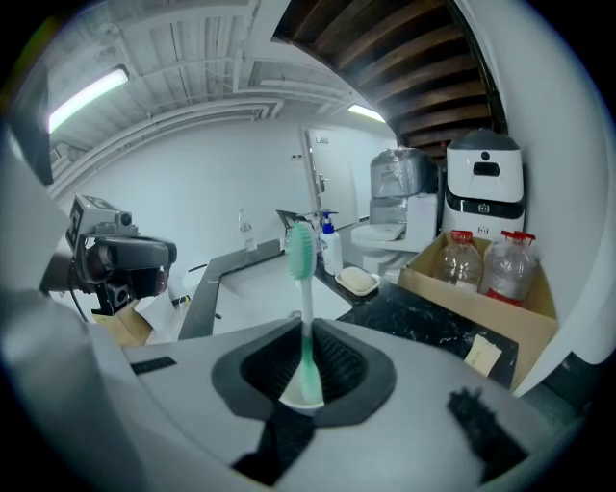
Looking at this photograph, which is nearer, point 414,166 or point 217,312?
point 217,312

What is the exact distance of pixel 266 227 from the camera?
7.712 ft

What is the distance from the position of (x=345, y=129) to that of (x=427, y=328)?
11.823 ft

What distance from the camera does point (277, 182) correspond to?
7.450 ft

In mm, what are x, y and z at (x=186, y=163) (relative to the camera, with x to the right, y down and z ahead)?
(-1810, -1213, 1576)

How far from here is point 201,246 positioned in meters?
1.931

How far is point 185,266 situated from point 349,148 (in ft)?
12.471

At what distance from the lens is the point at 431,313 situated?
205 mm

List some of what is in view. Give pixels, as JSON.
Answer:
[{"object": "cup", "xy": [305, 405]}, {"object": "toothbrush", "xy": [303, 289]}]

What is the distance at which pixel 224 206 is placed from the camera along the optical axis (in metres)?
1.984

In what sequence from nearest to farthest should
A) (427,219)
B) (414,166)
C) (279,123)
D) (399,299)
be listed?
(399,299) < (427,219) < (414,166) < (279,123)

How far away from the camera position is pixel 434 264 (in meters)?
0.642

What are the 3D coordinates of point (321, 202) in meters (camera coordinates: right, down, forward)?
(0.232, -0.847, 2.705)

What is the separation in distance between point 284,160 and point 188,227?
1.859m

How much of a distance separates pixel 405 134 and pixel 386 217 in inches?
54.02

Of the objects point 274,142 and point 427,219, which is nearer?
point 427,219

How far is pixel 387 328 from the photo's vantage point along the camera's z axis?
209 millimetres

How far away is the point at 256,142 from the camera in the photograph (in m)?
1.957
